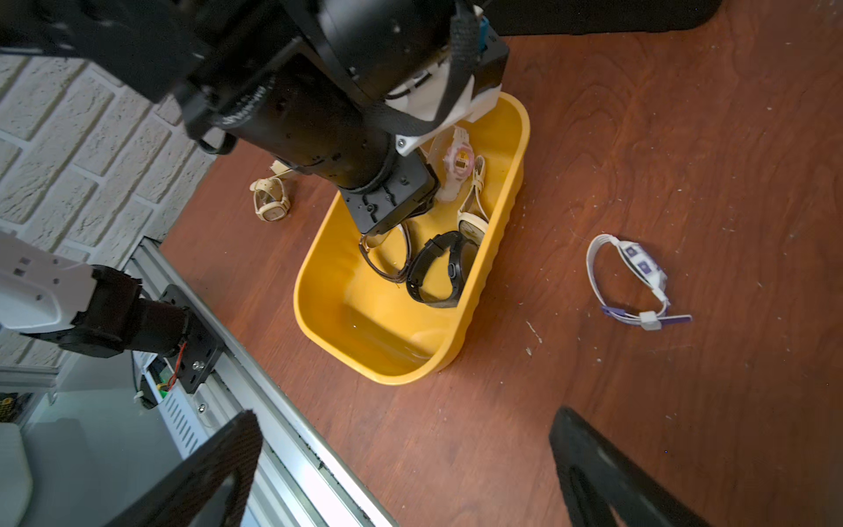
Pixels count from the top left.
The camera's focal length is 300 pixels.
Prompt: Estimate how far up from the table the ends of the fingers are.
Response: The fingertips are 16.0 cm off the table.

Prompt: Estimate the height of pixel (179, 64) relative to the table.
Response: Pixel (179, 64) is 22.8 cm above the table.

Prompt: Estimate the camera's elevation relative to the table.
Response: The lens's height over the table is 25.8 cm.

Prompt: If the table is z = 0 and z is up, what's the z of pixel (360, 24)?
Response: Pixel (360, 24) is 20.6 cm above the table.

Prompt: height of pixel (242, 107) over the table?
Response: Pixel (242, 107) is 20.7 cm above the table.

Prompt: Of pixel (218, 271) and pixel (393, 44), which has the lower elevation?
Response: The one that's lower is pixel (218, 271).

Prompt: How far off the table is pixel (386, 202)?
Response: Relative to the table, the height of pixel (386, 202) is 9.6 cm.

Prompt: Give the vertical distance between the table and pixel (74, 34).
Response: Pixel (74, 34) is 24.9 cm above the table.

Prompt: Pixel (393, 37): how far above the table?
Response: Measured up from the table, pixel (393, 37) is at 19.6 cm.

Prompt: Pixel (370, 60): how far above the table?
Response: Relative to the table, the height of pixel (370, 60) is 19.6 cm.

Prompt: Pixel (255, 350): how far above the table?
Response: Measured up from the table, pixel (255, 350) is at 0.0 cm.

